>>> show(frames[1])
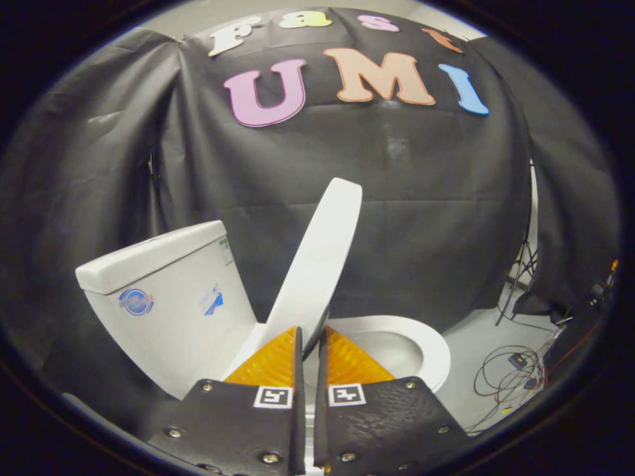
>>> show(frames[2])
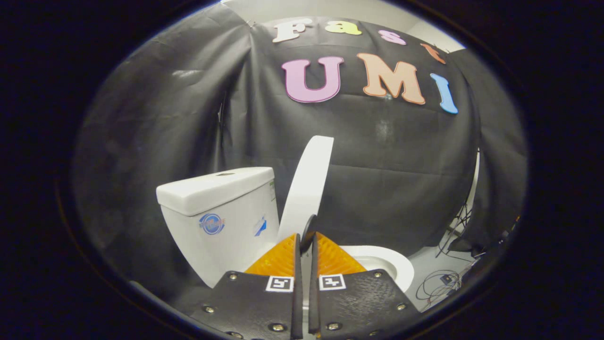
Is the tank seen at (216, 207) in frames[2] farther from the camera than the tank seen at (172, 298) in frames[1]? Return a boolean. false
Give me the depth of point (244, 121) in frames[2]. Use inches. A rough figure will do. 27 inches
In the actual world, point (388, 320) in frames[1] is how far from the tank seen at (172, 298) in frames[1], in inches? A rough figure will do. 17 inches
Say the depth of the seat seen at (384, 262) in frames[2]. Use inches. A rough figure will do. 15 inches
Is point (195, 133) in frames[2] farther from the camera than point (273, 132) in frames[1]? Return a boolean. false
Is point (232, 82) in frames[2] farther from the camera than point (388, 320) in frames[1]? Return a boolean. true
